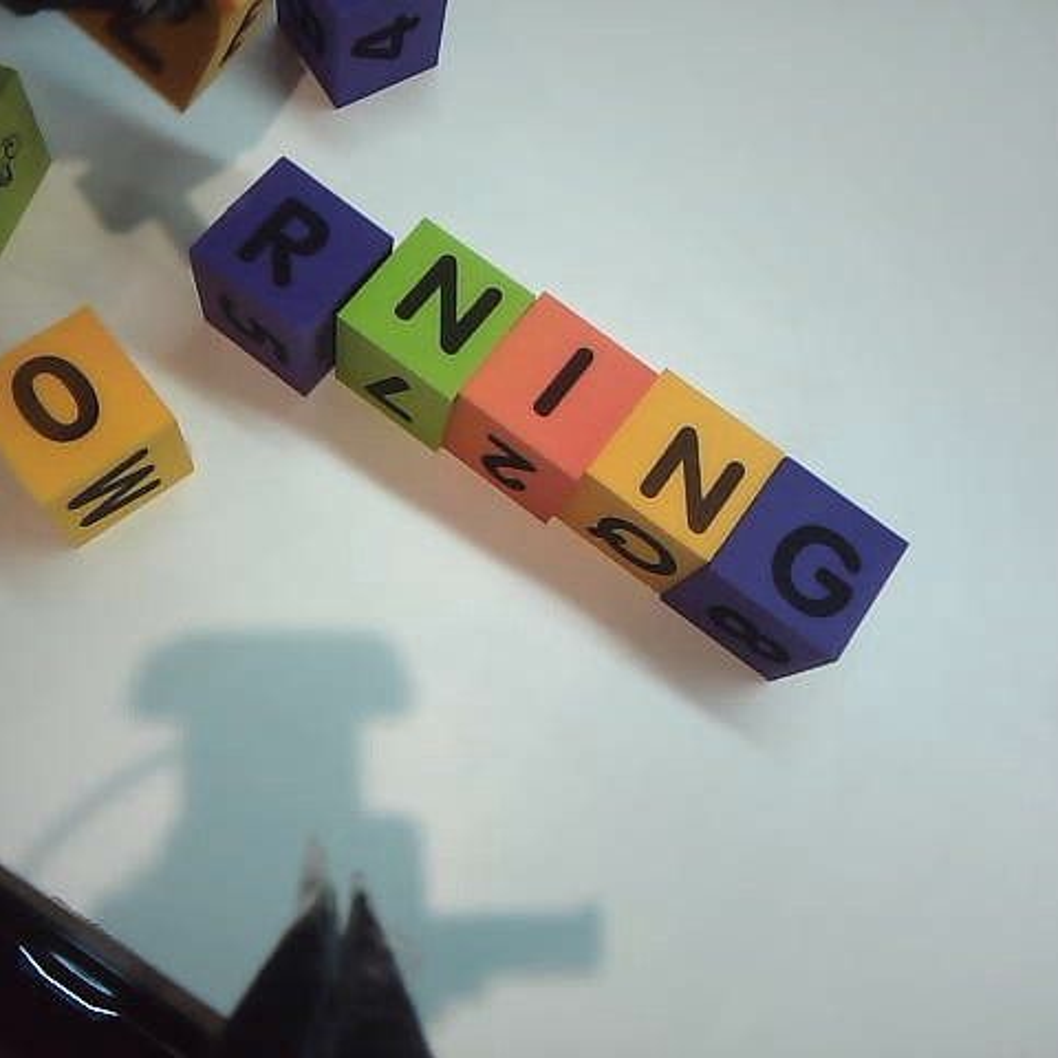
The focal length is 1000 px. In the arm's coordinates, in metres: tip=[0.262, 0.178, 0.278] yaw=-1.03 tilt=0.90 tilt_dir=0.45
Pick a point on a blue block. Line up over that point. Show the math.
Blue block: pixel (360, 45)
Where the gripper would land: (322, 891)
Offset right in the picture: about -0.004 m
Offset up in the picture: about 0.307 m
Picture right, in the arm's axes = (cos(yaw), sin(yaw)) = (cos(-1.03), sin(-1.03)) = (0.515, -0.857)
Picture up, in the arm's axes = (-sin(yaw), cos(yaw)) = (0.857, 0.515)
Move = offset right * picture right + offset up * picture up = -0.004 * (0.515, -0.857) + 0.307 * (0.857, 0.515) = (0.261, 0.162) m
Target = tip + move = (0.262, 0.178) + (0.261, 0.162) = (0.523, 0.340) m
Length of the move = sqrt(0.261^2 + 0.162^2) = 0.307 m
Lined up to begin with (within 0.02 m)? 0.307 >= 0.02, so no
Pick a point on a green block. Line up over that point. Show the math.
Green block: pixel (437, 307)
Where the gripper would land: (322, 891)
Offset right in the picture: about 0.027 m
Offset up in the picture: about 0.185 m
Picture right, in the arm's axes = (cos(yaw), sin(yaw)) = (cos(-1.03), sin(-1.03)) = (0.515, -0.857)
Picture up, in the arm's axes = (-sin(yaw), cos(yaw)) = (0.857, 0.515)
Move = offset right * picture right + offset up * picture up = 0.027 * (0.515, -0.857) + 0.185 * (0.857, 0.515) = (0.172, 0.072) m
Target = tip + move = (0.262, 0.178) + (0.172, 0.072) = (0.434, 0.250) m
Length of the move = sqrt(0.172^2 + 0.072^2) = 0.186 m
Lined up to begin with (within 0.02 m)? 0.186 >= 0.02, so no
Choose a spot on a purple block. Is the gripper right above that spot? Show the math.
Purple block: pixel (292, 252)
Where the gripper would land: (322, 891)
Offset right in the picture: about -0.022 m
Offset up in the picture: about 0.202 m
Picture right, in the arm's axes = (cos(yaw), sin(yaw)) = (cos(-1.03), sin(-1.03)) = (0.515, -0.857)
Picture up, in the arm's axes = (-sin(yaw), cos(yaw)) = (0.857, 0.515)
Move = offset right * picture right + offset up * picture up = -0.022 * (0.515, -0.857) + 0.202 * (0.857, 0.515) = (0.162, 0.123) m
Target = tip + move = (0.262, 0.178) + (0.162, 0.123) = (0.424, 0.301) m
Length of the move = sqrt(0.162^2 + 0.123^2) = 0.203 m
Lined up (within 0.02 m)? 0.203 >= 0.02, so no
